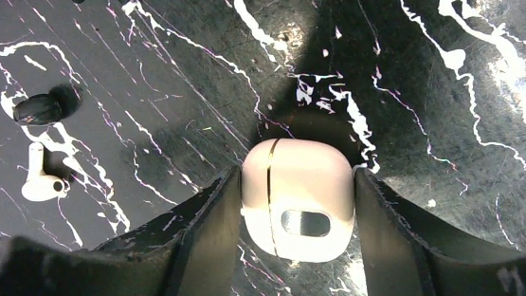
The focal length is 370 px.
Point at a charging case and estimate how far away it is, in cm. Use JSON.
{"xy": [298, 181], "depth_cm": 13.2}
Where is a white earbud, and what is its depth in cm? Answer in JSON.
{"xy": [41, 187], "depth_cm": 19.1}
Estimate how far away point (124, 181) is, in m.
0.188
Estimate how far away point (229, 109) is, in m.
0.153
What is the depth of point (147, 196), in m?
0.189
